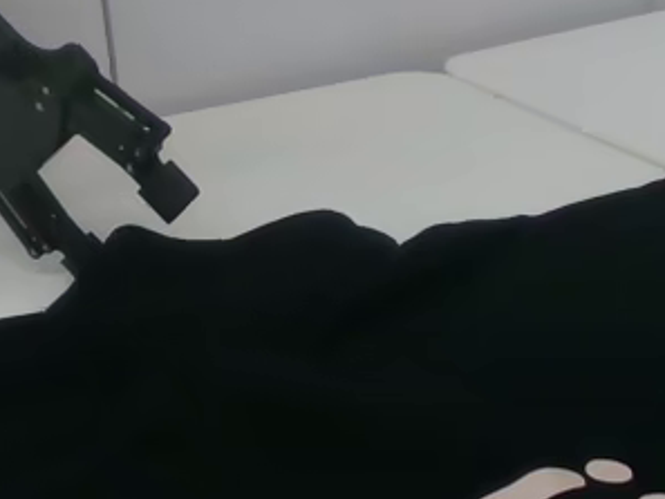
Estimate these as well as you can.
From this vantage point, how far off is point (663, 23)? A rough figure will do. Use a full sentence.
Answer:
Point (663, 23) sits 93 cm from the camera.
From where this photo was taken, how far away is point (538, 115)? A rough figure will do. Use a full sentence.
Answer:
The camera's distance to point (538, 115) comes out to 77 cm.
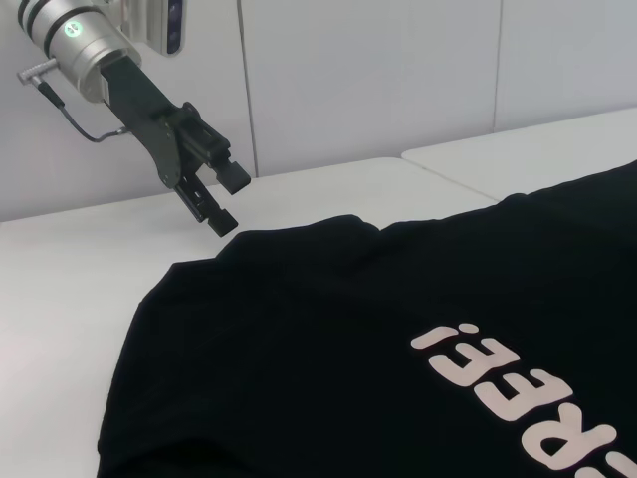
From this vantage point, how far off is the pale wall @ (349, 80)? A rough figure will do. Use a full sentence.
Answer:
The pale wall @ (349, 80) sits 83 cm from the camera.
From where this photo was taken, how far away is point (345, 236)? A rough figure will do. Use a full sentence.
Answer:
The camera's distance to point (345, 236) comes out to 59 cm.
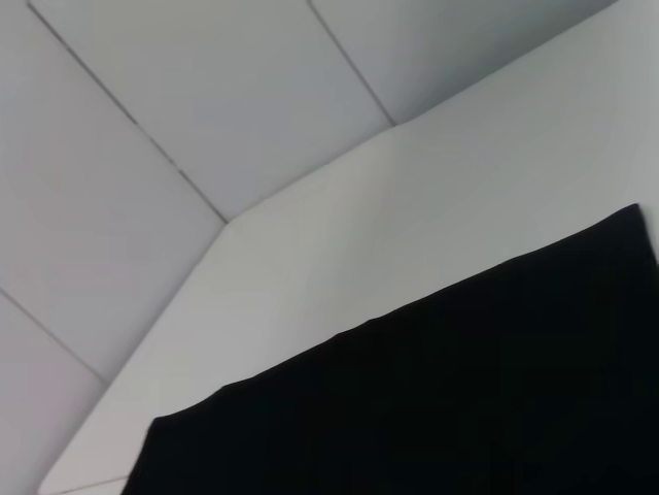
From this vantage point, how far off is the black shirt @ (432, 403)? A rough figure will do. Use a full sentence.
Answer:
The black shirt @ (432, 403) sits 42 cm from the camera.
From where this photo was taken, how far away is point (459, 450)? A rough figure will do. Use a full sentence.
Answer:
The camera's distance to point (459, 450) comes out to 38 cm.
